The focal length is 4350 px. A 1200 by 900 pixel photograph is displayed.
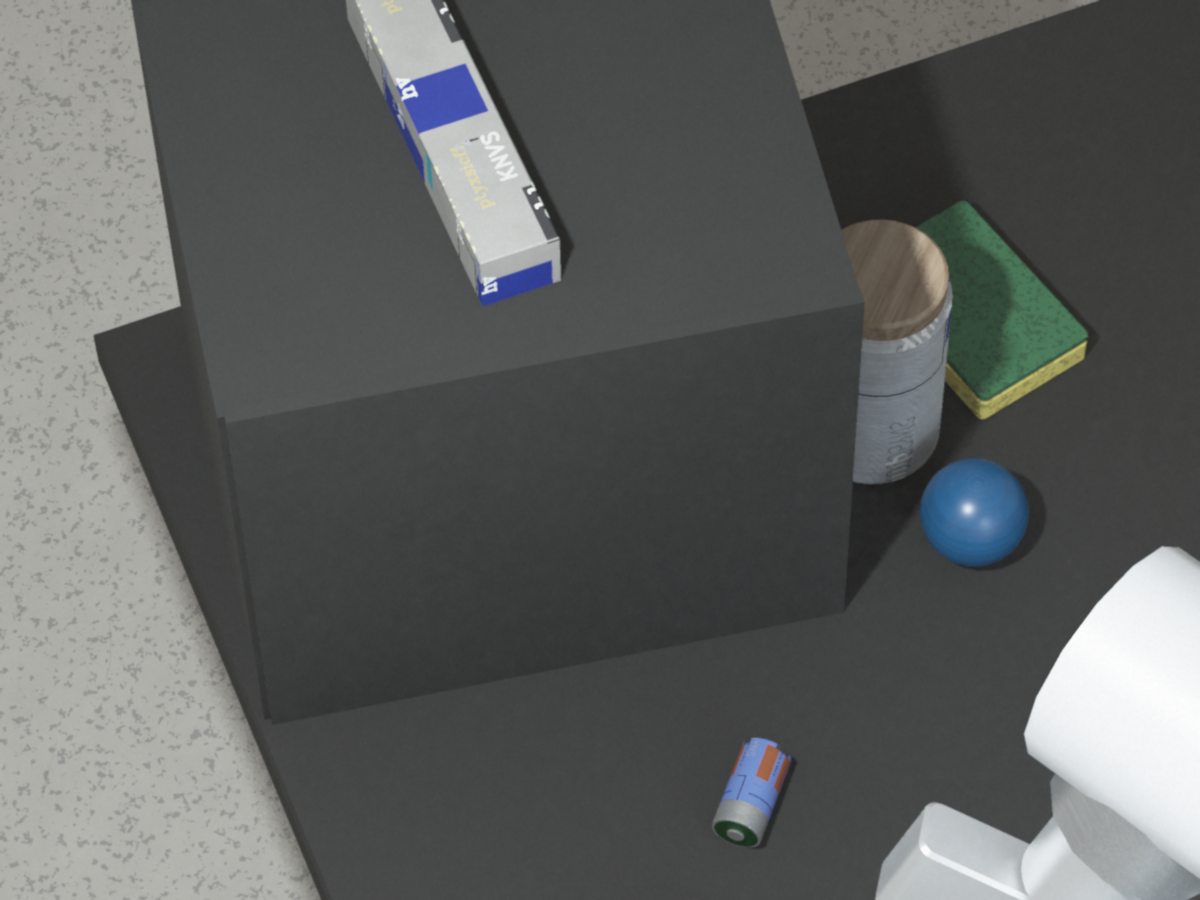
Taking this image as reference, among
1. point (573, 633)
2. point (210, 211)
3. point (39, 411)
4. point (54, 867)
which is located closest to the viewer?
point (210, 211)

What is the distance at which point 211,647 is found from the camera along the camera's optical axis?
9.738 feet

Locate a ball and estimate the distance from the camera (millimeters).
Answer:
(974,512), 2247 millimeters

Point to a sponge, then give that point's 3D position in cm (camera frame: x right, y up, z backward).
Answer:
(998, 316), at (21.5, 7.2, -234.9)

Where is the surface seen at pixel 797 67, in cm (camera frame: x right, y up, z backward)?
(14.7, 28.5, -323.4)

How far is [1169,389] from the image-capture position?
2.35 metres

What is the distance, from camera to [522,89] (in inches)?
83.08

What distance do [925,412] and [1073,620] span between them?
133 millimetres

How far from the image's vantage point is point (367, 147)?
2.09 meters

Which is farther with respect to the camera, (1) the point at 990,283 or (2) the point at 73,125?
(2) the point at 73,125

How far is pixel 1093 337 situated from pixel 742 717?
306 mm

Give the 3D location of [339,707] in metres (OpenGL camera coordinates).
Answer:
(-0.134, -0.133, -2.244)

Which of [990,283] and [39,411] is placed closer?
[990,283]

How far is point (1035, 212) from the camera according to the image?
241.6 cm

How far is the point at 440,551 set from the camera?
2.14 metres

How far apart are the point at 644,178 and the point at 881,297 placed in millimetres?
181

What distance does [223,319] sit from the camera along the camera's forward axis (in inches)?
80.26

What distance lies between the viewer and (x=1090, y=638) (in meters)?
1.82

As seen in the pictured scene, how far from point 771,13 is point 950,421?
30.6 cm
